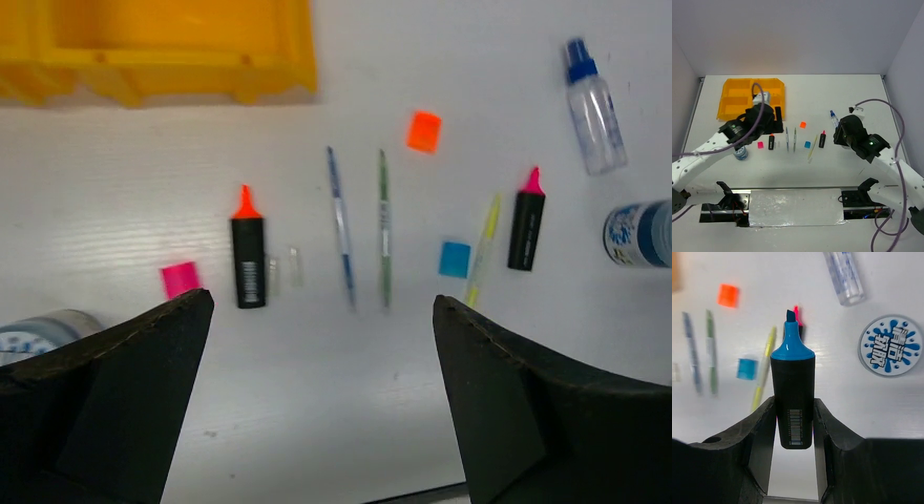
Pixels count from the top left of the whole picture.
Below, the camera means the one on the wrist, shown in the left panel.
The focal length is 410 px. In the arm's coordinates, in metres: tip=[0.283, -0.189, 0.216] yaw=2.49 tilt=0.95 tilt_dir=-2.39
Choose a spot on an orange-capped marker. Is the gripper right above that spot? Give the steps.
Orange-capped marker: at (247, 257)
Going straight down, the gripper lands at: (272, 286)
Error right in the image: about -0.021 m
Error up in the image: about 0.023 m
Image right, in the arm's axes = (cos(yaw), sin(yaw)) = (cos(2.49), sin(2.49)) = (-0.795, 0.606)
Image up, in the arm's axes = (-sin(yaw), cos(yaw)) = (-0.606, -0.795)
Move = error right * image right + error up * image up = -0.021 * (-0.795, 0.606) + 0.023 * (-0.606, -0.795) = (0.003, -0.031) m
Target = tip + move = (0.283, -0.189) + (0.003, -0.031) = (0.286, -0.220) m
Distance to move = sqrt(0.003^2 + (-0.031)^2) = 0.031 m
Lined up (within 0.02 m)? 0.031 >= 0.02, so no
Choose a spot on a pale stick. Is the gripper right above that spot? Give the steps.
Pale stick: at (482, 247)
Going straight down, the gripper lands at: (272, 286)
Error right in the image: about 0.192 m
Error up in the image: about 0.037 m
Image right, in the arm's axes = (cos(yaw), sin(yaw)) = (cos(2.49), sin(2.49)) = (-0.795, 0.606)
Image up, in the arm's axes = (-sin(yaw), cos(yaw)) = (-0.606, -0.795)
Move = error right * image right + error up * image up = 0.192 * (-0.795, 0.606) + 0.037 * (-0.606, -0.795) = (-0.175, 0.087) m
Target = tip + move = (0.283, -0.189) + (-0.175, 0.087) = (0.108, -0.102) m
Distance to move = sqrt((-0.175)^2 + 0.087^2) = 0.195 m
Lined up (within 0.02 m)? 0.195 >= 0.02, so no
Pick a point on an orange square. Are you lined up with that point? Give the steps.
Orange square: at (424, 131)
Going straight down, the gripper lands at: (272, 286)
Error right in the image: about 0.131 m
Error up in the image: about 0.139 m
Image right, in the arm's axes = (cos(yaw), sin(yaw)) = (cos(2.49), sin(2.49)) = (-0.795, 0.606)
Image up, in the arm's axes = (-sin(yaw), cos(yaw)) = (-0.606, -0.795)
Move = error right * image right + error up * image up = 0.131 * (-0.795, 0.606) + 0.139 * (-0.606, -0.795) = (-0.188, -0.031) m
Target = tip + move = (0.283, -0.189) + (-0.188, -0.031) = (0.095, -0.220) m
Distance to move = sqrt((-0.188)^2 + (-0.031)^2) = 0.191 m
Lined up (within 0.02 m)? 0.191 >= 0.02, so no
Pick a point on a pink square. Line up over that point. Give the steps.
Pink square: at (179, 279)
Going straight down, the gripper lands at: (272, 286)
Error right in the image: about -0.074 m
Error up in the image: about 0.005 m
Image right, in the arm's axes = (cos(yaw), sin(yaw)) = (cos(2.49), sin(2.49)) = (-0.795, 0.606)
Image up, in the arm's axes = (-sin(yaw), cos(yaw)) = (-0.606, -0.795)
Move = error right * image right + error up * image up = -0.074 * (-0.795, 0.606) + 0.005 * (-0.606, -0.795) = (0.056, -0.049) m
Target = tip + move = (0.283, -0.189) + (0.056, -0.049) = (0.339, -0.238) m
Distance to move = sqrt(0.056^2 + (-0.049)^2) = 0.074 m
Lined up to begin with (within 0.02 m)? 0.074 >= 0.02, so no
